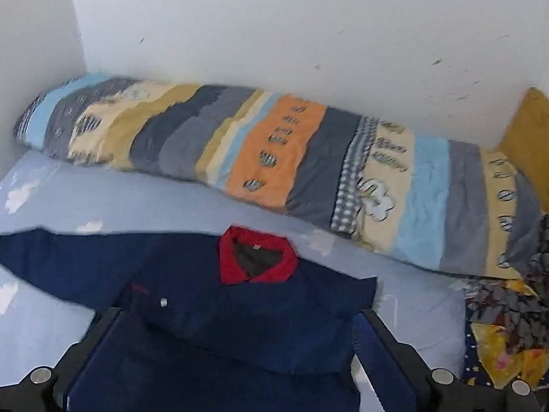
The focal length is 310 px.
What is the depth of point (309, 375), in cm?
51.9
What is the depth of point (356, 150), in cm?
77.6
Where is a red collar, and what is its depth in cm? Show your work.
Position in the image: (257, 259)
Edge pixels: (218, 256), (296, 253)
Size in pixels = √((296 − 218)² + (256 − 253)²) = 78 px
Real size ≈ 17.7 cm
Distance = focal length × real size / size in pixels = 310 × 17.7 / 78 = 70.3 cm
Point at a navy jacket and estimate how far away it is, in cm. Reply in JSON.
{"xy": [226, 356], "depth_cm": 54.9}
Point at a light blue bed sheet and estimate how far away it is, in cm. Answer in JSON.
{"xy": [45, 297], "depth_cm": 61.9}
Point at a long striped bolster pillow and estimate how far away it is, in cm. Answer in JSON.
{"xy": [272, 161], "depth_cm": 78.2}
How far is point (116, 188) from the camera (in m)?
0.876
